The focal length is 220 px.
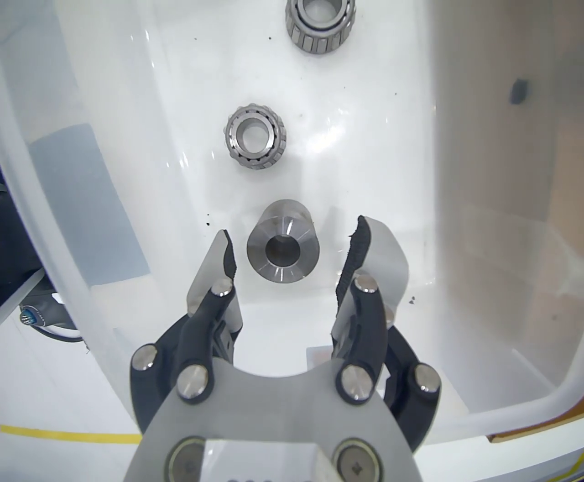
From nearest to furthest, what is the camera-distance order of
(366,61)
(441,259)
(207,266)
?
(207,266) → (366,61) → (441,259)

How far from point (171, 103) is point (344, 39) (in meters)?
0.11

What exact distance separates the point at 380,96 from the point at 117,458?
4.935 ft

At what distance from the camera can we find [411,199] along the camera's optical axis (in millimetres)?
146

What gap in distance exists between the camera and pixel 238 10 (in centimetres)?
11.9

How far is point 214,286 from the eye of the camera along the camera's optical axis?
0.09 m

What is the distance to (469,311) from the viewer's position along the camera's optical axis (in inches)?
5.46

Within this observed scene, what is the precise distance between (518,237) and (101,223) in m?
0.26

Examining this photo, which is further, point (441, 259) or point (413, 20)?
point (441, 259)

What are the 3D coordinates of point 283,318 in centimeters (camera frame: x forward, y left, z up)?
(18.0, 0.2, -7.1)

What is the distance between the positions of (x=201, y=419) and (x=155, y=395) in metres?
0.02

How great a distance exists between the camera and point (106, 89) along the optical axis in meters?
0.14

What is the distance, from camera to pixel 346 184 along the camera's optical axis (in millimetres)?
146

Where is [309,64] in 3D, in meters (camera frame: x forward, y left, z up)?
(0.125, -0.014, 0.100)

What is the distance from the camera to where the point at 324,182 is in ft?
0.48

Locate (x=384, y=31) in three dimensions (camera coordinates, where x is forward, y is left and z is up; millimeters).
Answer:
(117, -57, 116)

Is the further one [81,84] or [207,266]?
[81,84]

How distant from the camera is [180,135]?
0.467ft

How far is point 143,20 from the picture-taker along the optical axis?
0.402ft

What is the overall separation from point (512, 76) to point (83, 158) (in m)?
0.25

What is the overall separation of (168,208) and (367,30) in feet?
0.56

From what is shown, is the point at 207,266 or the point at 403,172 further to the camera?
the point at 403,172

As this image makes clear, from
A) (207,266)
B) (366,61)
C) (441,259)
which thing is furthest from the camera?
(441,259)
